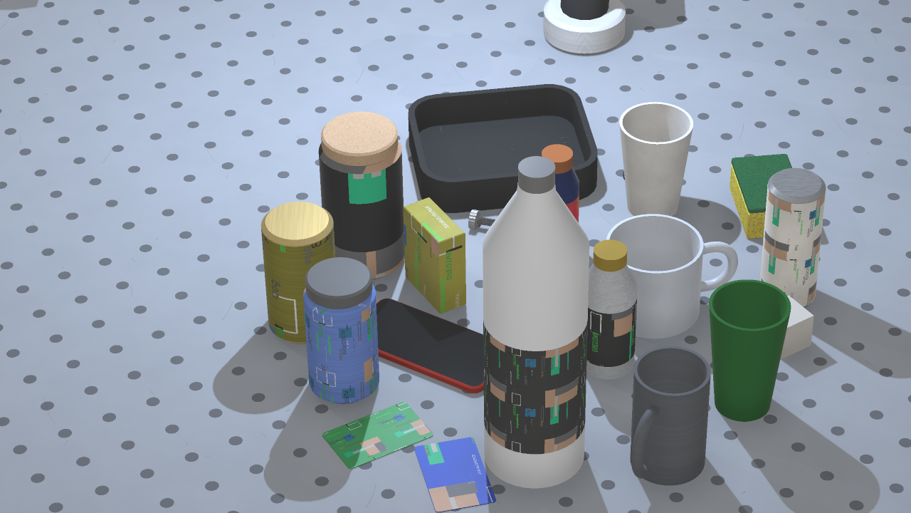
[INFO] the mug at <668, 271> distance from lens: 2.2m
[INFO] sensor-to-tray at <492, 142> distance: 2.5m
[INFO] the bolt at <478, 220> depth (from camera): 2.4m
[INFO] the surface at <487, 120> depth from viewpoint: 2.6m
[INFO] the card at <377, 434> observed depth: 2.2m
